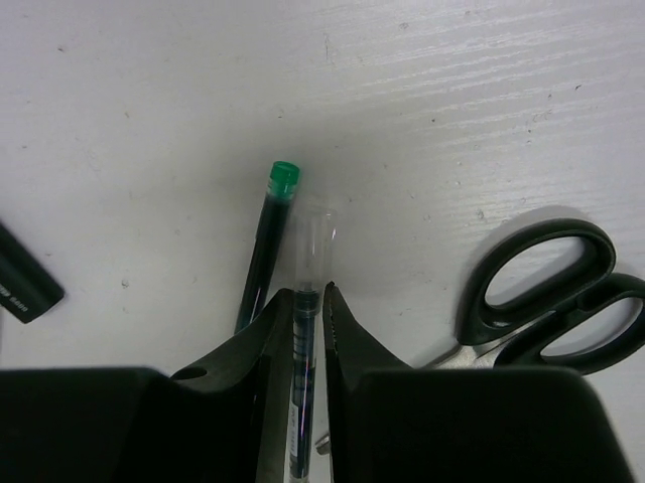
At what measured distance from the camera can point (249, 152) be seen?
0.455 feet

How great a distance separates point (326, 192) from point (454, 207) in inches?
1.77

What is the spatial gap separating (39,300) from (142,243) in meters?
0.054

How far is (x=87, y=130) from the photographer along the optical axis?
0.142m

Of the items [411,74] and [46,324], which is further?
[46,324]

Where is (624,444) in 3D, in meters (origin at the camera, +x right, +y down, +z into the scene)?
(0.133, 0.089, 0.175)

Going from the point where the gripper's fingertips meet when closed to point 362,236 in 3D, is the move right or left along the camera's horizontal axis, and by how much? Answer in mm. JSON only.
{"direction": "right", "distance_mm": 19}

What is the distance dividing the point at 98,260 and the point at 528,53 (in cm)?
17.5

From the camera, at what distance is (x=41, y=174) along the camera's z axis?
0.498 ft

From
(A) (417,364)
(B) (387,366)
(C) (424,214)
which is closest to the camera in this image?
(B) (387,366)

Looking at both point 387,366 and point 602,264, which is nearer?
point 387,366

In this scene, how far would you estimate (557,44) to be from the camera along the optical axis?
0.115 meters

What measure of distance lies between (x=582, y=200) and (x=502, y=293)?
4.2 centimetres

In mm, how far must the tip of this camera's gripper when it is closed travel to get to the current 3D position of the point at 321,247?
19

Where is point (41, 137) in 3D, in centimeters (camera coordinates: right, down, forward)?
(-10.4, -4.0, 14.5)

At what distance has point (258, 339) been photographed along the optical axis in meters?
0.093

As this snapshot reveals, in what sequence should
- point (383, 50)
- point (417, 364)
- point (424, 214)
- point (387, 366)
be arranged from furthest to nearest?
point (417, 364) > point (424, 214) > point (383, 50) > point (387, 366)

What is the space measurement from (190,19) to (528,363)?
0.562ft

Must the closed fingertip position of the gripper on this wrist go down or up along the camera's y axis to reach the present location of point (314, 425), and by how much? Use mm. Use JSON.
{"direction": "down", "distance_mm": 69}

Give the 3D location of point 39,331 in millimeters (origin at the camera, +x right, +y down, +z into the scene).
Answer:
(-136, 42, 188)

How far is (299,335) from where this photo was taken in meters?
0.153

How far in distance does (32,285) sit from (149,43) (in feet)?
0.366

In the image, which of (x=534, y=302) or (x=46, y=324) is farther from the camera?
(x=46, y=324)

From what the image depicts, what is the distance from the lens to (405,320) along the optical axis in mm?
161

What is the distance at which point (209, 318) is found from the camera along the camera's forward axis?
172mm

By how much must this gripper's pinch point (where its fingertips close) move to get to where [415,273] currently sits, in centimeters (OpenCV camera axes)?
(4.0, -0.8, 0.2)

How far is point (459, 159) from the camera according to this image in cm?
13.2
